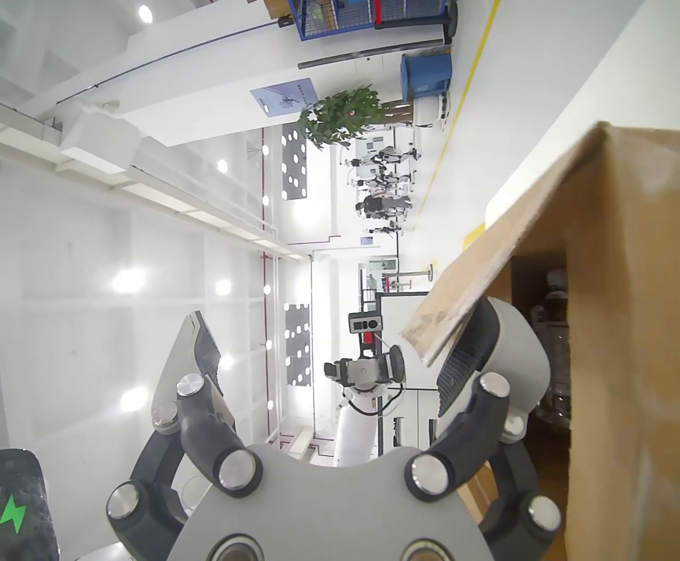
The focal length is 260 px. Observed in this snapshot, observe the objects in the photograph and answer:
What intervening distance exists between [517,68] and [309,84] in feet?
7.701

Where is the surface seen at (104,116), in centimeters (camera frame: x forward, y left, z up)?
(362.4, 346.0, 250.0)

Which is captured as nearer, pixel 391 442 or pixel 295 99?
pixel 391 442

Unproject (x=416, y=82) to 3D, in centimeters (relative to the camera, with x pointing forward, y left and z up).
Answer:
(281.5, -92.5, 226.3)

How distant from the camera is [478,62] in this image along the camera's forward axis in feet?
6.705

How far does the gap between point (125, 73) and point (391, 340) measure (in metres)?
5.193

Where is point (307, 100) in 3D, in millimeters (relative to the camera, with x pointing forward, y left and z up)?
(3232, 355, 2327)

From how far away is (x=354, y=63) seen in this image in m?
2.809

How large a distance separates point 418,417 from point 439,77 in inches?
135.22

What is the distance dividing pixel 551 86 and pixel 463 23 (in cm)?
202.2

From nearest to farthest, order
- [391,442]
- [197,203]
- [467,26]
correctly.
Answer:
[391,442]
[467,26]
[197,203]

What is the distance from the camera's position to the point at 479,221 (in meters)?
2.107

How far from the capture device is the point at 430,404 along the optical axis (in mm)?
897

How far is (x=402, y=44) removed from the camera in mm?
2643

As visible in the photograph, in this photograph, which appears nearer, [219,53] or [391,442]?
[391,442]

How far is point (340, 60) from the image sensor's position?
2736 mm

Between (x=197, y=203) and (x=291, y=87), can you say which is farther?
(x=197, y=203)

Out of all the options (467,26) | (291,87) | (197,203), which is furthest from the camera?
(197,203)

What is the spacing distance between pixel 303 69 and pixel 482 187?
2.399m

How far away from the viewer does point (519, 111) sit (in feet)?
4.876

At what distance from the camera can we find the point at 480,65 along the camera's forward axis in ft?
6.636

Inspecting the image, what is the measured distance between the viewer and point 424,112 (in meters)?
3.099

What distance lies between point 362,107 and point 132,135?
3.763 metres
